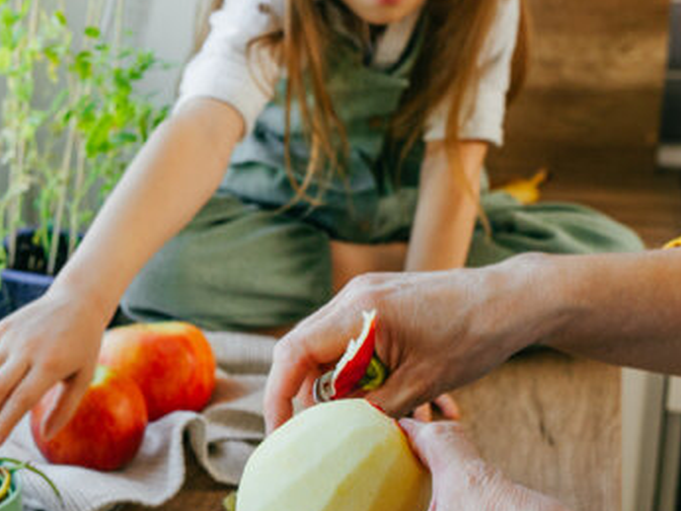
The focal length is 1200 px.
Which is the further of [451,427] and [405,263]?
[405,263]

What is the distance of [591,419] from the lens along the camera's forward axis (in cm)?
106

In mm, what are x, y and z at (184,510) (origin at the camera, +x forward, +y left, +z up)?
(877, 115, -187)

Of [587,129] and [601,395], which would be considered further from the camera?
[587,129]

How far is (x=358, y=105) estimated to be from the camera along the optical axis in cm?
130

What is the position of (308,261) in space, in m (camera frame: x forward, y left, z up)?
(1.33, 0.04, -0.01)

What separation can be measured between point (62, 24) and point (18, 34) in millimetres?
46

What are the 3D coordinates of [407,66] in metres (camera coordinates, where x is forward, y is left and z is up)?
(1.30, -0.07, 0.21)

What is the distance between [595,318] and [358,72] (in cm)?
55

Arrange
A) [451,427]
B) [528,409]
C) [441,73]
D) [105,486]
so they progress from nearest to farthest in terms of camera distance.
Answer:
[451,427] < [105,486] < [528,409] < [441,73]

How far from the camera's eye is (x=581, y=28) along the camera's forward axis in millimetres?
2021

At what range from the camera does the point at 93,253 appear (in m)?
0.96

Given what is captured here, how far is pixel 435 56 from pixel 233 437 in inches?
21.0

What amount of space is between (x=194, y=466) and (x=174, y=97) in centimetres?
75

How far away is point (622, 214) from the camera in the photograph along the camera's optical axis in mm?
1776

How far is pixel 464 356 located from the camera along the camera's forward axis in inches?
31.7

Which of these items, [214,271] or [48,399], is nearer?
[48,399]

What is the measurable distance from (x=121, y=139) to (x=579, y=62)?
1028mm

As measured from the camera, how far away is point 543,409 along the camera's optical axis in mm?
1078

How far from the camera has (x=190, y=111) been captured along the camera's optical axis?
1.11 metres

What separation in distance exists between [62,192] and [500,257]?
48 cm

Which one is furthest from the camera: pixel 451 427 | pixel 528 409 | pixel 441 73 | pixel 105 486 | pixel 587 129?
pixel 587 129

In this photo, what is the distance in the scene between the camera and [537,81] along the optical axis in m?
2.07
